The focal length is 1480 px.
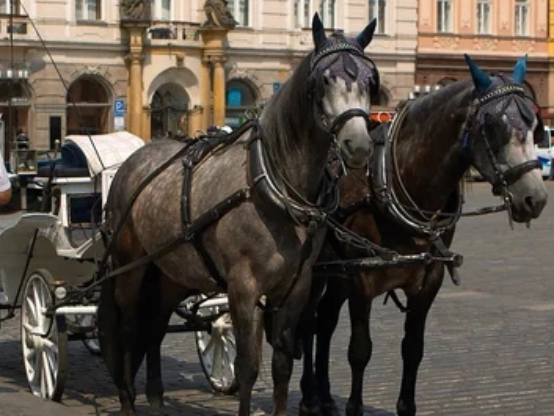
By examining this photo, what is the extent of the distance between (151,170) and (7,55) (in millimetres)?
36916

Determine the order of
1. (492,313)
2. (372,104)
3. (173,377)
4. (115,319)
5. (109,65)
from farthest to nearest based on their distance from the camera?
(109,65), (492,313), (173,377), (115,319), (372,104)

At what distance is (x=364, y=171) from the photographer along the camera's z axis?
328 inches

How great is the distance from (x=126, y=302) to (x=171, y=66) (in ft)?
129

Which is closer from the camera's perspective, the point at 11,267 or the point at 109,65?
the point at 11,267

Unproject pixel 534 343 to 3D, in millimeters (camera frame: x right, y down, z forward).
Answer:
(2164, 1135, 12500)

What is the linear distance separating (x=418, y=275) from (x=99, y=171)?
3.46 m

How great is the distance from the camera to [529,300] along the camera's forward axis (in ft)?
51.6

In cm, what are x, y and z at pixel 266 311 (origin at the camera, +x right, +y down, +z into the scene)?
(-6, 56, 802)

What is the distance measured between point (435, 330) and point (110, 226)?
4803 mm

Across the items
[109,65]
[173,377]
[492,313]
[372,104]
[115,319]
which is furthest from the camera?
[109,65]

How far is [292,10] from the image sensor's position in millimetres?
51048

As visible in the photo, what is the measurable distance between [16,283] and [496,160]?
15.6 ft

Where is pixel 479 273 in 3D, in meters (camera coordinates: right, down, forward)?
(2.55, 0.83, 18.74)

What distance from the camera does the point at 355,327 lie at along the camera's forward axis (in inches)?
324

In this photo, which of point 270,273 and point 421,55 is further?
point 421,55

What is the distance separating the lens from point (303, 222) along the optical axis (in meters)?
7.54

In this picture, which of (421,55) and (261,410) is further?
(421,55)

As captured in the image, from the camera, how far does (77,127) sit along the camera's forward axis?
145 ft

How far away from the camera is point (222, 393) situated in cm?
1038

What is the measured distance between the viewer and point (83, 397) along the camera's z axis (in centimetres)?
1025

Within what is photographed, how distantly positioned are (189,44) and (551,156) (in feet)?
45.2

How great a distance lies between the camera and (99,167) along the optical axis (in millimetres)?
10917
